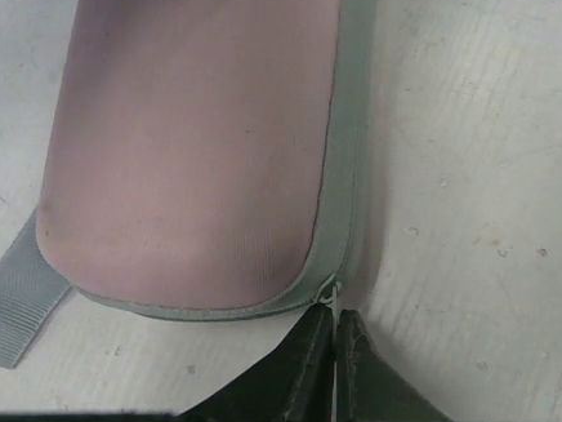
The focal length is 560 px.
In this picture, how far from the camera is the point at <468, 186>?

16.0 centimeters

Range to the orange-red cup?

not visible

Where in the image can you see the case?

<199, 107>

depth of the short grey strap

19.2 centimeters

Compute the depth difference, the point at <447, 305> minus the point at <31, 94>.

-6.3 centimeters

